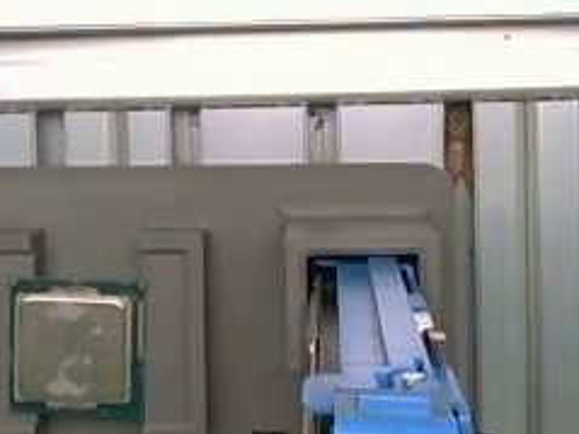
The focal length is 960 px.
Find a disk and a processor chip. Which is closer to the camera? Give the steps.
Disk: pixel (391, 413), depth ~ 12.9 cm
Processor chip: pixel (76, 355), depth ~ 26.3 cm
Depths: 12.9 < 26.3
Closer: disk
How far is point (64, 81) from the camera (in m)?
0.282
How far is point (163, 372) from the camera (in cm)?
26.6
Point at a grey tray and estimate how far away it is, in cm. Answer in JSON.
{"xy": [209, 200], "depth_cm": 27.4}
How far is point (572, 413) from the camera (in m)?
0.283
